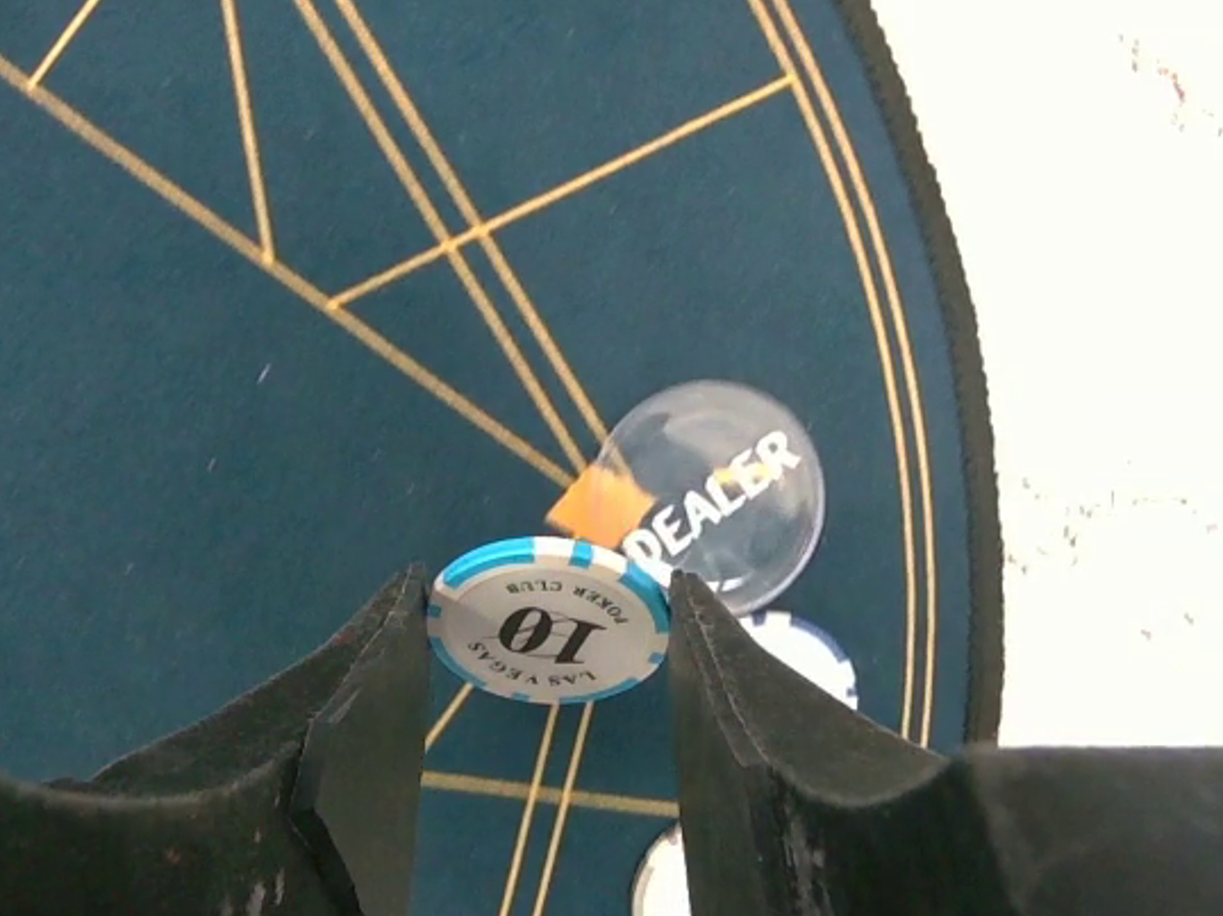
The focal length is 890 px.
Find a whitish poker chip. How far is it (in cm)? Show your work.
Pixel: (805, 648)
Edge pixels: (754, 614), (856, 682)
Apparent size = sqrt((856 - 754)^2 + (682 - 614)^2) = 123 px
Actual size ≈ 2.9 cm
Distance = focal length * actual size / apparent size = 890 * 2.9 / 123 = 21.0 cm
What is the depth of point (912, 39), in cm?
19.8
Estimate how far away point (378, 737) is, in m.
0.09
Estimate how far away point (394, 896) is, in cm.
10.1
